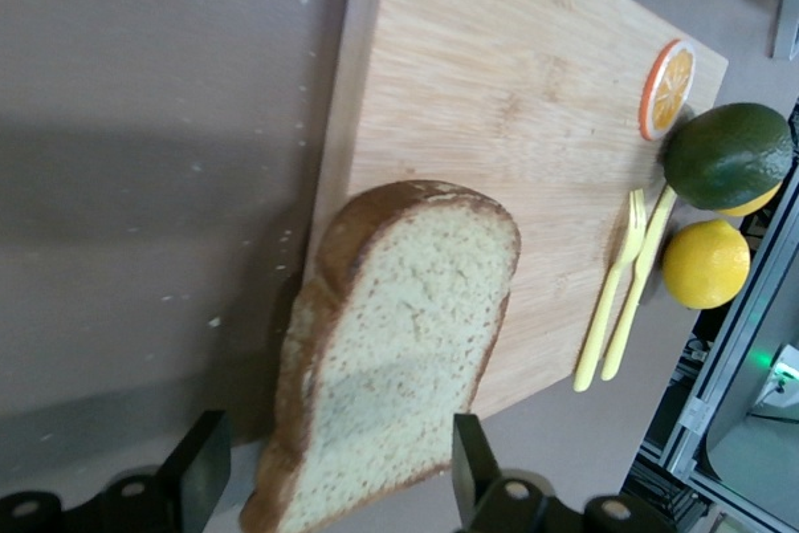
1. Looking at the gripper, is the cutting board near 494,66 off to its left or its right?
Right.
2. How should the jaws travel relative to themselves to get to the slice near 399,313?
0.7 in to the right, 1.3 in up, 1.1 in forward.
3. Would the cutting board remain out ahead of the end effector after it moves 0.8 in forward?
Yes.
4. Up or down from the gripper's aim in the wrist cam: how far to the cutting board?
5.0 in up.
